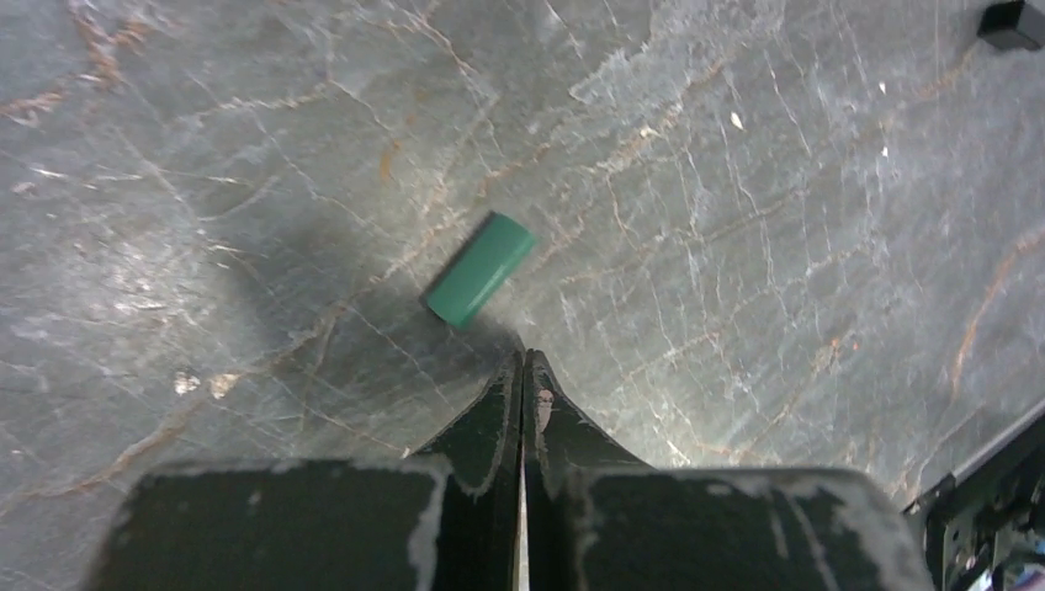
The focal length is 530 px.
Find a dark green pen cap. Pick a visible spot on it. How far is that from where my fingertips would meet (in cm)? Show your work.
Where the fingertips would meet: pixel (524, 364), depth ≈ 14.9 cm
Dark green pen cap: pixel (498, 246), depth ≈ 13.8 cm
Ahead = object depth - fingertip depth = 13.8 - 14.9 = -1.1 cm
Right of the fingertips ≈ -0.6 cm
Down from the fingertips ≈ -3.2 cm
Total distance = √(ahead² + right² + down²) = √((-1.1)² + (-0.6)² + (-3.2)²) = 3.4 cm
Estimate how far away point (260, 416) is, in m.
0.126
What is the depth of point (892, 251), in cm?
22.0
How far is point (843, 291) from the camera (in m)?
0.212
